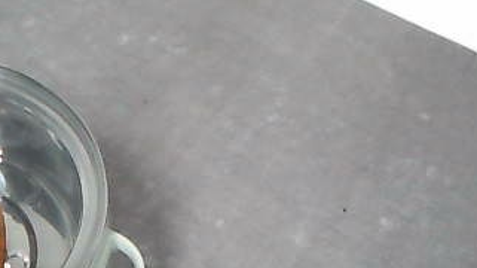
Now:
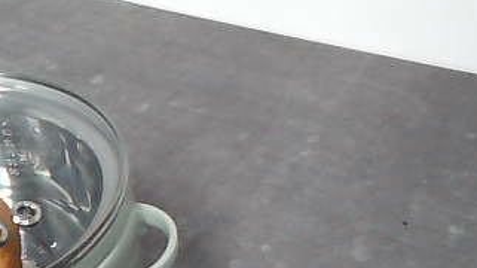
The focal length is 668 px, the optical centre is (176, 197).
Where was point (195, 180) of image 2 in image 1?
[166, 139]
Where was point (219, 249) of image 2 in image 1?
[179, 220]
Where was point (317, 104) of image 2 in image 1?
[291, 59]
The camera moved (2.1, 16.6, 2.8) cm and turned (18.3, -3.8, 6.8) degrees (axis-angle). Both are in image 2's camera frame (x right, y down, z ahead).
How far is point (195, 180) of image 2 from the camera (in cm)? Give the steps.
Match in image 1: (166, 139)
Lens distortion: small
Without the rotation = (166, 139) rotated by (-18.3, 3.8, -6.8) degrees = (217, 354)
Shift in y = 354 - 180 = 174 px
Pixels from centre = 354 - 197 = 157 px
Depth = (focal length * move down - pixels from centre * move ahead) / shift = (668 * 16.6 - 157 * 2.8) / 174 = (11088.8 - 439.6) / 174 = 10649.2 / 174 = 61.2 cm
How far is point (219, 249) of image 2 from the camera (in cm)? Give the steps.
Match in image 1: (179, 220)
Lens distortion: small
Without the rotation = (179, 220) rotated by (-18.3, 3.8, -6.8) degrees = (242, 440)
Shift in y = 440 - 249 = 191 px
Pixels from centre = 440 - 197 = 243 px
Depth = (focal length * move down - pixels from centre * move ahead) / shift = (668 * 16.6 - 243 * 2.8) / 191 = (11088.8 - 680.4) / 191 = 10408.4 / 191 = 54.5 cm
